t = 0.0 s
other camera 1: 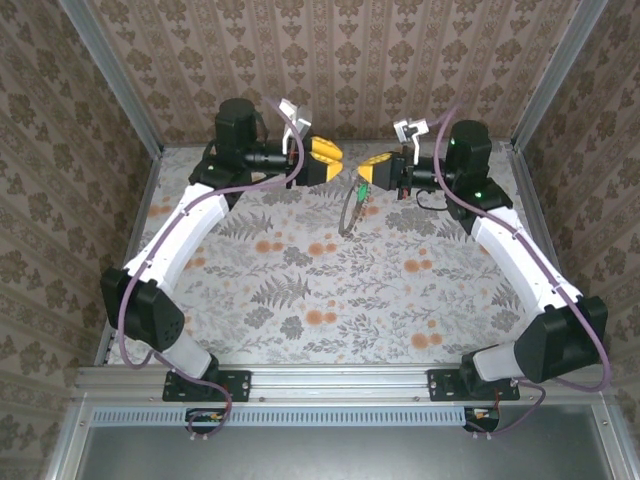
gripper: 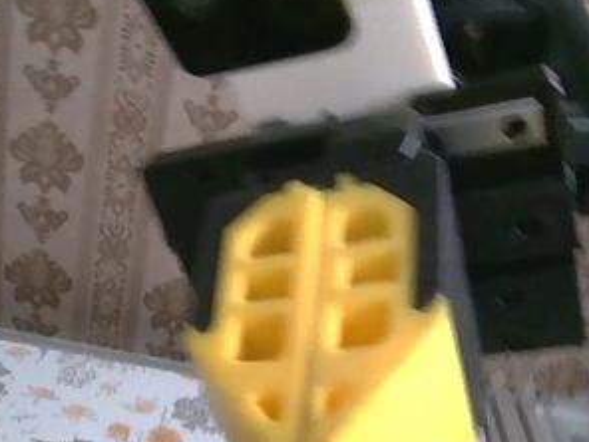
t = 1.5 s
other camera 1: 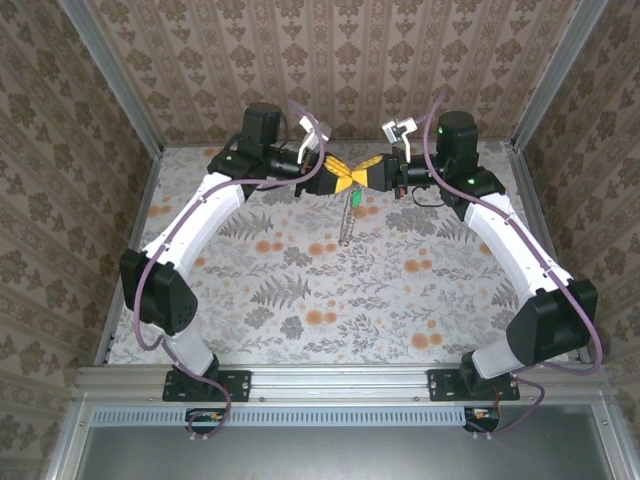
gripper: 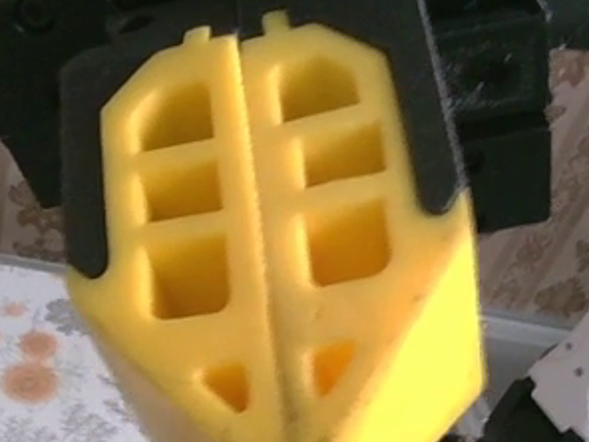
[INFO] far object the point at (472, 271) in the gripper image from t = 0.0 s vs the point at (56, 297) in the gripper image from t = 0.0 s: point at (56, 297) in the gripper image from t = 0.0 s
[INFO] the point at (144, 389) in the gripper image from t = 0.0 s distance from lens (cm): 70.7
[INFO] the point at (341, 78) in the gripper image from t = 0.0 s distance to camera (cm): 18.3
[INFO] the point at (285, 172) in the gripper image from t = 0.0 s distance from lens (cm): 18.2
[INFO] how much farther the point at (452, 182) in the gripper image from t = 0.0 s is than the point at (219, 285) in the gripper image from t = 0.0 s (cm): 3.4
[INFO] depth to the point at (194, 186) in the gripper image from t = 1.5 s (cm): 10.1
